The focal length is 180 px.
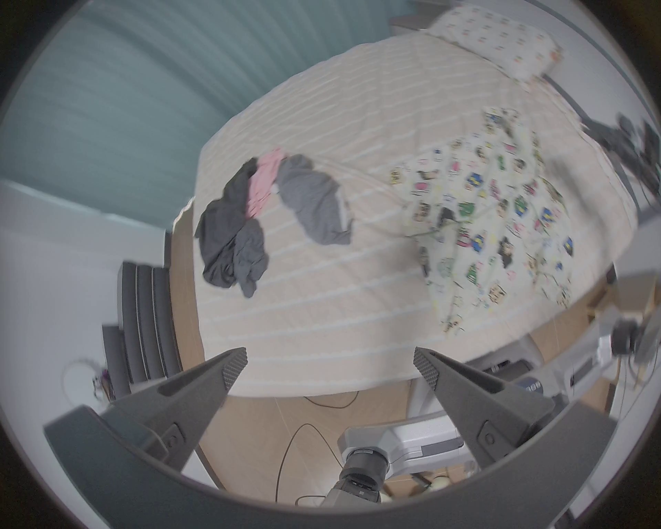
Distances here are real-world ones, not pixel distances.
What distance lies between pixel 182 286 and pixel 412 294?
198.1cm

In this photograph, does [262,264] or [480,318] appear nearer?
[480,318]

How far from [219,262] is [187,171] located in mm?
1511

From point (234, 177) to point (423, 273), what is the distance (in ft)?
2.29

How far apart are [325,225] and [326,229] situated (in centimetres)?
1.3

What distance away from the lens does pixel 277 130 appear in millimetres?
628

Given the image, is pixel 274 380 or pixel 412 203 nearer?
pixel 412 203

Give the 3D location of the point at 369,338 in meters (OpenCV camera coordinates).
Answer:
(0.093, 0.173, 0.391)

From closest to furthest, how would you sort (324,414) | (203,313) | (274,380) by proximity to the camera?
(274,380), (203,313), (324,414)

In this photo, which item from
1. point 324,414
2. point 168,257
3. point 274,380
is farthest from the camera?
point 168,257

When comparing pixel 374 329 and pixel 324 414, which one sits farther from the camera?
pixel 324 414

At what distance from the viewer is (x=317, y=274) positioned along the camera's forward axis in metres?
0.46

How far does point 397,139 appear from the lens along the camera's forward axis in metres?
0.43

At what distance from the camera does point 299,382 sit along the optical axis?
0.44 metres

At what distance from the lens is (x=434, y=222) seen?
36.3cm

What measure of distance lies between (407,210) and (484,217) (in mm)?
184

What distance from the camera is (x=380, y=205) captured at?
0.43 m

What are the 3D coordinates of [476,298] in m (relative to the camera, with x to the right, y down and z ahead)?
(0.314, 0.073, 0.310)

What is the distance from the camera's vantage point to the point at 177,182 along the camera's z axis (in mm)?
1322

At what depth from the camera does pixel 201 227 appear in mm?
529

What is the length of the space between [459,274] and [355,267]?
23.8cm

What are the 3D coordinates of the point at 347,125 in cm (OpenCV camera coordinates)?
(6.2, -46.3, 50.2)

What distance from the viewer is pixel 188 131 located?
3.094 ft
